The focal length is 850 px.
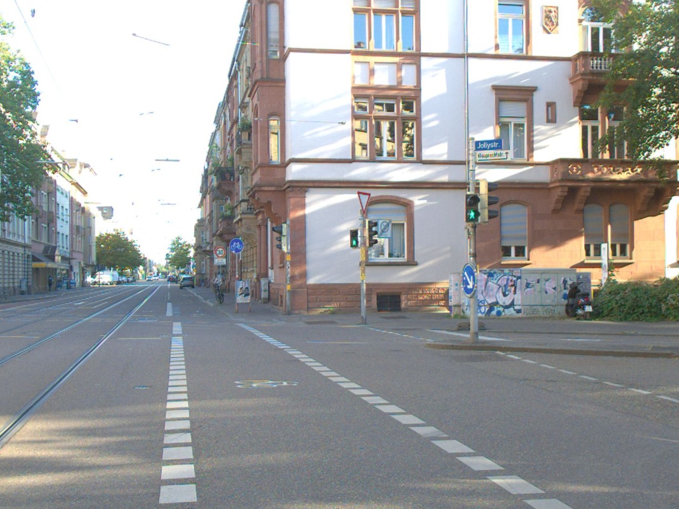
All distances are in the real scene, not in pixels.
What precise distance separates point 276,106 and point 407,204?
6.44m

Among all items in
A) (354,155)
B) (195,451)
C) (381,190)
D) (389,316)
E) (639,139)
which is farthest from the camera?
(354,155)

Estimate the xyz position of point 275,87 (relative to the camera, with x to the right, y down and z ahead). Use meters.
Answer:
(-2.54, -6.38, 34.01)

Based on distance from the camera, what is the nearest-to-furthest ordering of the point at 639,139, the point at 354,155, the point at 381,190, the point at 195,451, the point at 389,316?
the point at 195,451 → the point at 639,139 → the point at 389,316 → the point at 381,190 → the point at 354,155

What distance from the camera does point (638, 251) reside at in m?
35.0

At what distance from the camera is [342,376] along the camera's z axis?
1261cm

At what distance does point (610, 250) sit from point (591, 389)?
2476cm

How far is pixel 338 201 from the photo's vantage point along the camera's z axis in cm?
3277

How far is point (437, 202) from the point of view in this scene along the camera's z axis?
110 ft

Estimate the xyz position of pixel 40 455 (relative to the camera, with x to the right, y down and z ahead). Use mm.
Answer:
(-2572, 1646, 7221)

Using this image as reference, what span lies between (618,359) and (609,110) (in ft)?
84.2

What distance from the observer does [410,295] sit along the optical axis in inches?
1305

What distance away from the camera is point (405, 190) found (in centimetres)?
3334

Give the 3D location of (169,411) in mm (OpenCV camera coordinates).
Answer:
(-1868, 1641, 9256)

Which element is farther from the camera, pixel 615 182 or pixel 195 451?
pixel 615 182

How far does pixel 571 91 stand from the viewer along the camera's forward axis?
113 ft

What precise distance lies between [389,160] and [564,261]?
8.15 meters

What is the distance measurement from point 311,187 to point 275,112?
3.65m

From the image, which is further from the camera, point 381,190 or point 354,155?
point 354,155

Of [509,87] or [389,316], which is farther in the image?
[509,87]

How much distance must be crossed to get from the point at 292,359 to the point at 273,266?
27240mm

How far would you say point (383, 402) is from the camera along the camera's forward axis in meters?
9.98

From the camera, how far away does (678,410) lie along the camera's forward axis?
9.62 m
